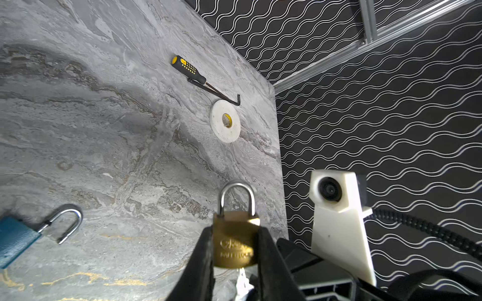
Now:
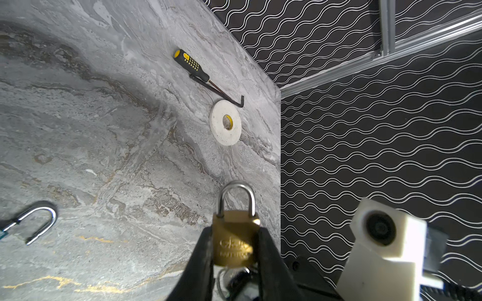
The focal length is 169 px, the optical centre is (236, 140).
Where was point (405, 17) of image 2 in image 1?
[383, 6]
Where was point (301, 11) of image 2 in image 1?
[286, 9]
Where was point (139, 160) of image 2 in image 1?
[149, 162]
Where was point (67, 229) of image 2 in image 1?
[92, 229]
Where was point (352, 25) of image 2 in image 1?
[335, 17]
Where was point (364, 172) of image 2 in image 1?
[360, 154]
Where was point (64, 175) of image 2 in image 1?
[84, 179]
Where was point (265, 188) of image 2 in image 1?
[268, 181]
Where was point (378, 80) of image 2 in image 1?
[365, 67]
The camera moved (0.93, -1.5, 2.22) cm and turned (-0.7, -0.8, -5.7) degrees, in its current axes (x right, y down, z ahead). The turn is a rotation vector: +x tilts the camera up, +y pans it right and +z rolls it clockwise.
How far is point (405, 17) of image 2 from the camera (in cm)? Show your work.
Match in image 1: (383, 6)
Lens distortion: small, but non-square pixels can throw off triangulation
Estimated depth ≈ 49.5 cm
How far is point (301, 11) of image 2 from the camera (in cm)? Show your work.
Match in image 1: (286, 9)
Lens distortion: small, but non-square pixels can throw off triangulation
Estimated depth ≈ 51.7 cm
